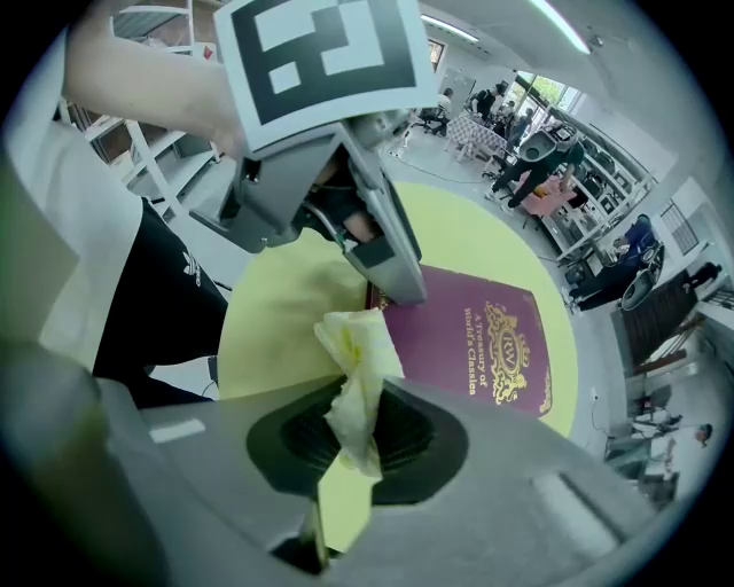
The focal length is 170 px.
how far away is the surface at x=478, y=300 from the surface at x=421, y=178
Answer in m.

About 2.228 meters apart.

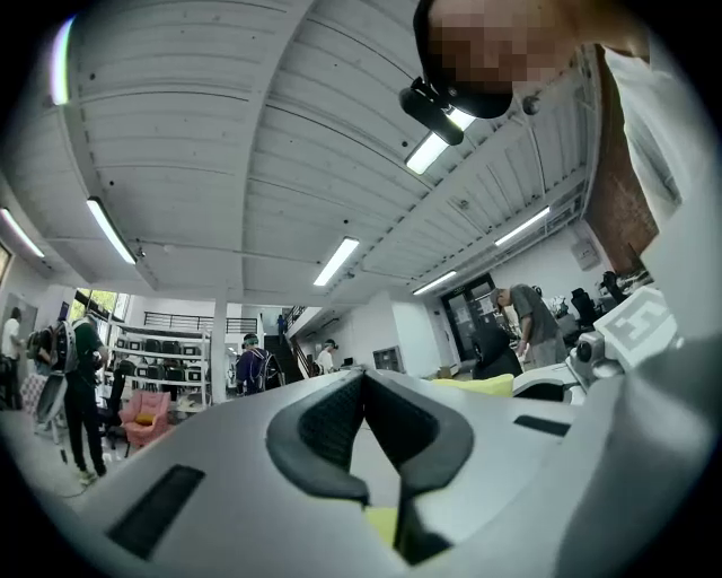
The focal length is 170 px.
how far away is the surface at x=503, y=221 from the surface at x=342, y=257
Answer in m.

About 3.145 meters apart.

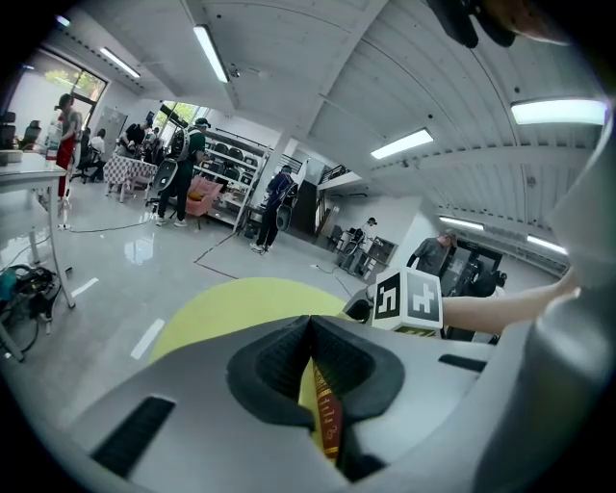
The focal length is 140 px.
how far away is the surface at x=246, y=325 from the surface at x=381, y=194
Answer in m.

About 5.379 meters apart.

